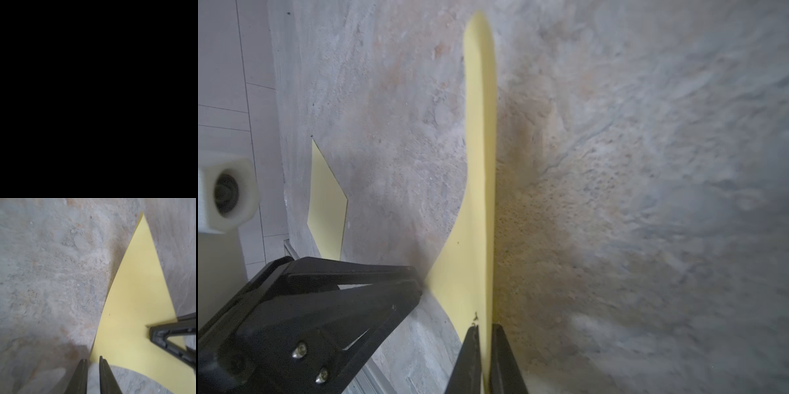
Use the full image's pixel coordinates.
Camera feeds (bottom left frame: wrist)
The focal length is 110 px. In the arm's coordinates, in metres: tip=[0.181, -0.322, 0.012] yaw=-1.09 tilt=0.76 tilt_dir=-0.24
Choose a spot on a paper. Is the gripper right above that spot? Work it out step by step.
Paper: pixel (136, 299)
Where the gripper would land: (93, 361)
Offset right in the picture: about 0.051 m
Offset up in the picture: about 0.051 m
Picture right, in the arm's axes = (cos(yaw), sin(yaw)) = (cos(-1.09), sin(-1.09)) = (0.462, -0.887)
Picture up, in the arm's axes = (-sin(yaw), cos(yaw)) = (0.887, 0.462)
Move = offset right * picture right + offset up * picture up = 0.051 * (0.462, -0.887) + 0.051 * (0.887, 0.462) = (0.069, -0.022) m
Goal = tip + move = (0.181, -0.322) + (0.069, -0.022) = (0.250, -0.344) m
Length of the move = sqrt(0.069^2 + (-0.022)^2) = 0.072 m
Lined up (within 0.02 m)? 0.072 >= 0.02, so no
